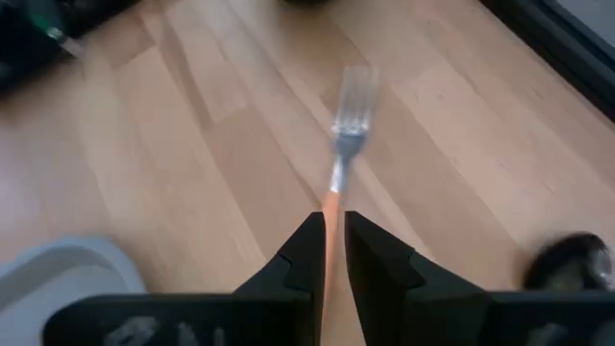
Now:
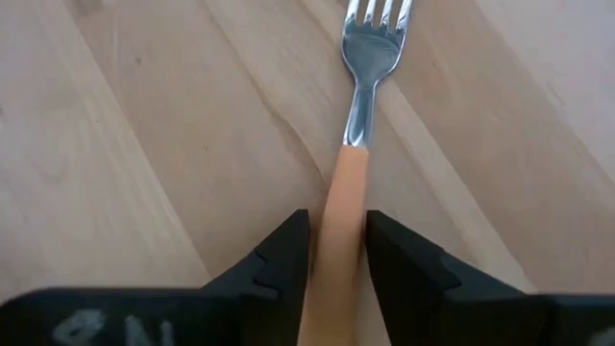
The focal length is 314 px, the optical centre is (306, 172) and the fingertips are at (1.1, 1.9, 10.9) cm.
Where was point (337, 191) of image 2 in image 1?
[325, 215]
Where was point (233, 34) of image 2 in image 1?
[278, 136]
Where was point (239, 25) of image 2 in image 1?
[282, 132]
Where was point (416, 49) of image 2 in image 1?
[376, 139]
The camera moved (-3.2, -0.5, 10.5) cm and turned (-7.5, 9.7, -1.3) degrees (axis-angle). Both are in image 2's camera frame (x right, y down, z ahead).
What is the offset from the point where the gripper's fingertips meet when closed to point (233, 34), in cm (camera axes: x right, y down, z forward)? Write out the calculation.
Match in image 1: (278, 136)
Lens distortion: small
Corrected for the turn = (278, 136) rotated by (7.5, -9.7, 1.3) degrees = (223, 90)
Disparity in y = 90 - 34 = 56 px
Pixels from centre = 90 - 172 = -82 px
Depth = (focal length * move down - pixels from centre * move ahead) / disparity = (314 * (-0.5) - (-82) * 10.5) / 56 = (-157 - (-861)) / 56 = 704 / 56 = 12.6 cm
Right of the camera = (x - centre x) * depth / focal length = (233 - 306) * 12.6 / 314 = -2.9 cm
Down from the camera = (y - centre y) * depth / focal length = (34 - 172) * 12.6 / 314 = -5.5 cm
From the fingertips = (right, down, depth) - fingertips = (-2.9, -5.5, 12.6) - (1.1, 1.9, 10.9) = (-4.0, -7.4, 1.7) cm
Would closing now pinch that exact spot? no
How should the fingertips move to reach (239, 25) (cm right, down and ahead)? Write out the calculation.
Match in image 1: (282, 132)
Lens distortion: small
Corrected for the turn = (282, 132) rotated by (7.5, -9.7, 1.3) degrees = (227, 86)
Disparity in y = 86 - 25 = 61 px
Pixels from centre = 86 - 172 = -86 px
Depth = (focal length * move down - pixels from centre * move ahead) / disparity = (314 * (-0.5) - (-86) * 10.5) / 61 = (-157 - (-903)) / 61 = 746 / 61 = 12.2 cm
Right of the camera = (x - centre x) * depth / focal length = (239 - 306) * 12.2 / 314 = -2.6 cm
Down from the camera = (y - centre y) * depth / focal length = (25 - 172) * 12.2 / 314 = -5.7 cm
From the fingertips = (right, down, depth) - fingertips = (-2.6, -5.7, 12.2) - (1.1, 1.9, 10.9) = (-3.7, -7.6, 1.3) cm
Would closing now pinch that exact spot? no
